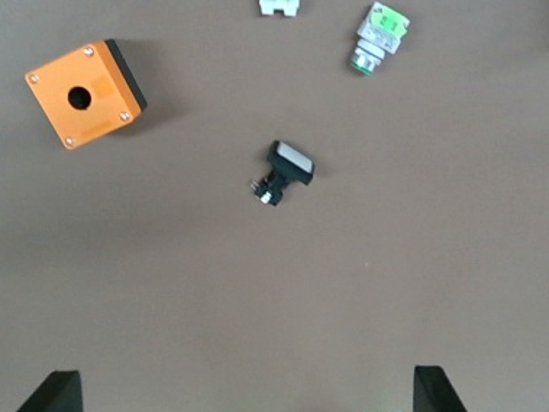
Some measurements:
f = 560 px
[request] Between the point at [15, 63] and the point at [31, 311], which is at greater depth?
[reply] The point at [31, 311]
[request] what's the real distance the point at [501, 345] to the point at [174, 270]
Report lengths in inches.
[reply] Roughly 15.6in
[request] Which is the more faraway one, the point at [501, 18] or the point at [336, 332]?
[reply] The point at [336, 332]
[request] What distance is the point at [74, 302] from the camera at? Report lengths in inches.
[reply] Roughly 25.7in
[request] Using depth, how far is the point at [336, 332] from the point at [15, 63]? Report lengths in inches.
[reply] Roughly 17.9in
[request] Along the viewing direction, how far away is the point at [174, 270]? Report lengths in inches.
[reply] Roughly 25.1in
